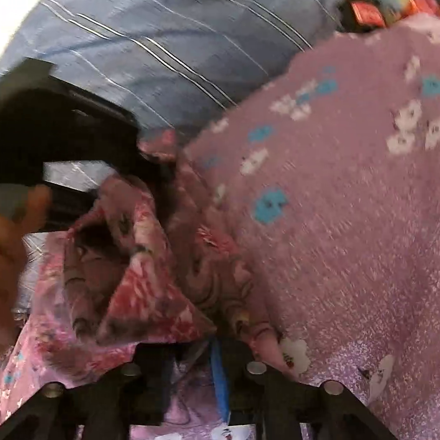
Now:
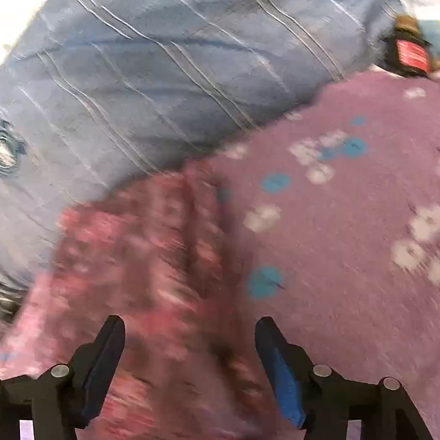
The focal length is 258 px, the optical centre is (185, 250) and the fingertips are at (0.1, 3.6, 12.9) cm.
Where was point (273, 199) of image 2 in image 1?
[261, 145]
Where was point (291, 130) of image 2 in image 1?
[268, 95]
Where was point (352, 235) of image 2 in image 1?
[344, 145]
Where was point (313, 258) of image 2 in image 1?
[309, 172]
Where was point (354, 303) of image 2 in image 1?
[366, 194]
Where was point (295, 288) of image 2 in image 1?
[302, 202]
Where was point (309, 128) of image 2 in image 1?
[284, 88]
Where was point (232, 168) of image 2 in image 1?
[219, 138]
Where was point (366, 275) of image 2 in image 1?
[365, 168]
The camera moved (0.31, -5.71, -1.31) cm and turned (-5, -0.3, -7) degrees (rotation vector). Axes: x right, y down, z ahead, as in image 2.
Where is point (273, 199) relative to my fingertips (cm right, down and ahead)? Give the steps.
Same point in image 1: (261, 145)
Lens distortion: too large to triangulate
Estimated depth ≈ 20.3 cm
Right of the camera ≈ 7.3 cm
Down from the camera ≈ -4.2 cm
Offset = (right, down, depth) − fingertips = (7.3, -4.2, 20.3) − (0.1, 3.6, 12.9) = (7.2, -7.8, 7.4) cm
Between the fingers? no
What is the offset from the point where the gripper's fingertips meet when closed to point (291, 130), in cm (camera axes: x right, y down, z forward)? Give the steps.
Same point in image 1: (268, 95)
Lens distortion: too large to triangulate
Estimated depth ≈ 24.1 cm
Right of the camera ≈ 11.5 cm
Down from the camera ≈ -13.1 cm
Offset = (right, down, depth) − fingertips = (11.5, -13.1, 24.1) − (0.1, 3.6, 12.9) = (11.4, -16.7, 11.2) cm
Between the fingers? no
